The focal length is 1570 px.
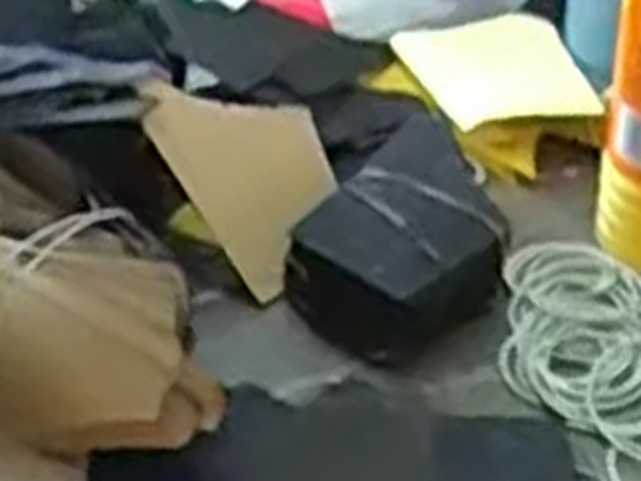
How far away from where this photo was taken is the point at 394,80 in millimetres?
705

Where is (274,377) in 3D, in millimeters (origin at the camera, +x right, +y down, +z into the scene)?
(-17, 50, 582)

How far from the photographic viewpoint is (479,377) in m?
0.56

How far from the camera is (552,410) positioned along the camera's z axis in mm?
547

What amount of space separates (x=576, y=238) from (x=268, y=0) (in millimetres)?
187

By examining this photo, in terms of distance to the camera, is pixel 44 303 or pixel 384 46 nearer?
pixel 44 303

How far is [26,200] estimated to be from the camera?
52.0cm

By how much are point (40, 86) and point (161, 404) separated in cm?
11.7

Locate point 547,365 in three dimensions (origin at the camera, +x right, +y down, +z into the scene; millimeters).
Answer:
(81, 45, 561)

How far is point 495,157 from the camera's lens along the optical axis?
25.66 inches

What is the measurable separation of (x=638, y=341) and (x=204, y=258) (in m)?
0.17

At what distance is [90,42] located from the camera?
1.875 ft

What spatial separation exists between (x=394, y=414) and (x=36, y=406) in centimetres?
11.3

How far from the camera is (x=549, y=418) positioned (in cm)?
54.3

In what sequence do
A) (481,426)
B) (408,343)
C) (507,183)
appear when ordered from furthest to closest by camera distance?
1. (507,183)
2. (408,343)
3. (481,426)

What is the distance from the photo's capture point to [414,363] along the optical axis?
579mm

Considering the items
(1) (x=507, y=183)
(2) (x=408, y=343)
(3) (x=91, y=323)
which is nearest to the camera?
(3) (x=91, y=323)

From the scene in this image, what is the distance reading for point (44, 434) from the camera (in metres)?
0.51

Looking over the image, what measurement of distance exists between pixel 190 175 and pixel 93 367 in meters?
0.10

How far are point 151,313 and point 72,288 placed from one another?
25mm

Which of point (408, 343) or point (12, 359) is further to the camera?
point (408, 343)

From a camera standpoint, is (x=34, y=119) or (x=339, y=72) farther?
(x=339, y=72)

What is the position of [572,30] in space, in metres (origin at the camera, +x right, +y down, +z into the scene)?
(0.114, -0.095, 0.704)
